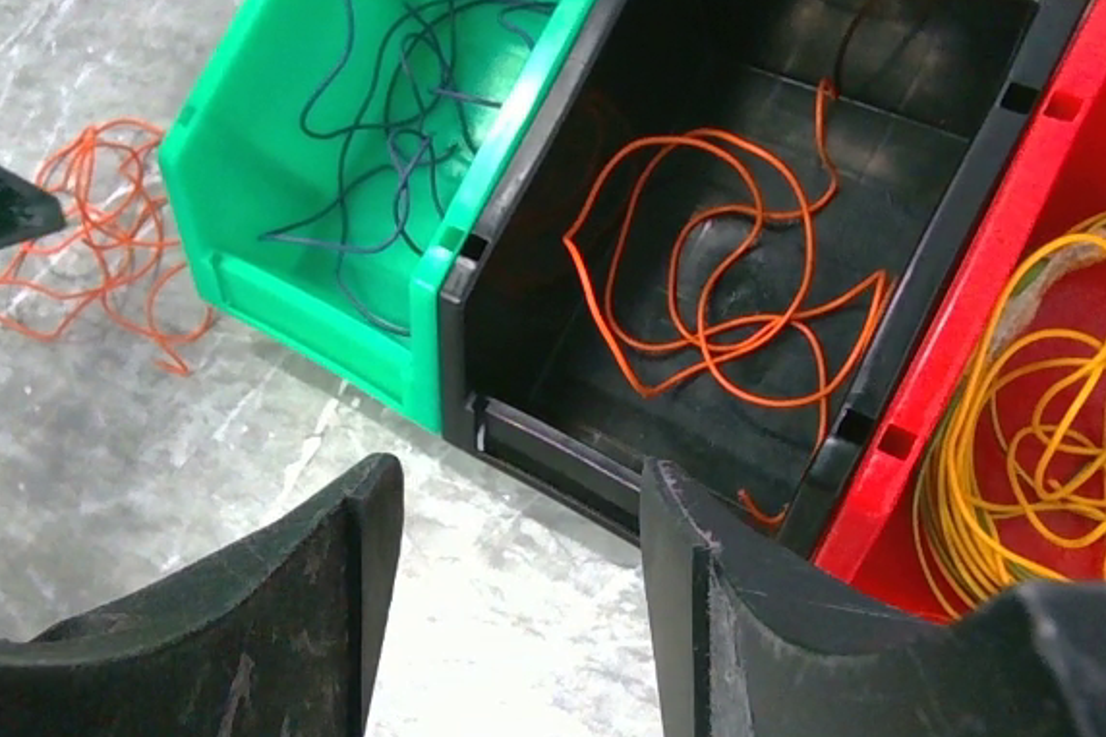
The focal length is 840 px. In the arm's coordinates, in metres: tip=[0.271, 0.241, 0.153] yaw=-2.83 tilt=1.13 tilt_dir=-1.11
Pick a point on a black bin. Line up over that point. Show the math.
Black bin: pixel (756, 4)
Spot straight below the gripper: (667, 525)
Error right in the picture ≈ 0.042 m
Error up in the picture ≈ 0.158 m
Picture right, in the arm's axes = (cos(yaw), sin(yaw)) = (cos(-2.83), sin(-2.83)) = (-0.952, -0.307)
Picture up, in the arm's axes = (-sin(yaw), cos(yaw)) = (0.307, -0.952)
Move = error right × picture right + error up × picture up = 0.042 × (-0.952, -0.307) + 0.158 × (0.307, -0.952) = (0.009, -0.163) m
New position = tip + move = (0.271, 0.241) + (0.009, -0.163) = (0.280, 0.078) m
Distance to move = √(0.009² + (-0.163)²) = 0.163 m
Lined up already (within 0.02 m)? 0.163 ≥ 0.02, so no
